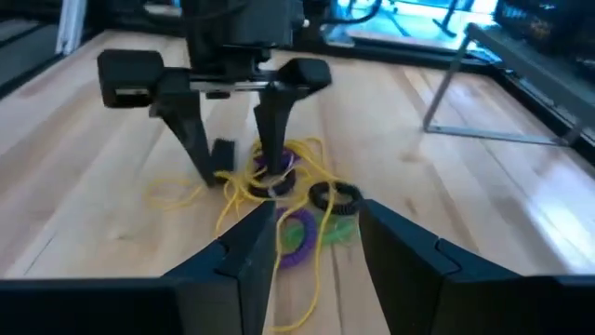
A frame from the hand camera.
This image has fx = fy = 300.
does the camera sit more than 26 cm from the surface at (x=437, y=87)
Yep
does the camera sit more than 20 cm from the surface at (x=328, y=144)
Yep
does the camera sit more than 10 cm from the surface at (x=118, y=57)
Yep
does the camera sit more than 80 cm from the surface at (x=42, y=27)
Nope
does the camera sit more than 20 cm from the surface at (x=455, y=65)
Yep
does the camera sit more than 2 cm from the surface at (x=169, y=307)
Yep
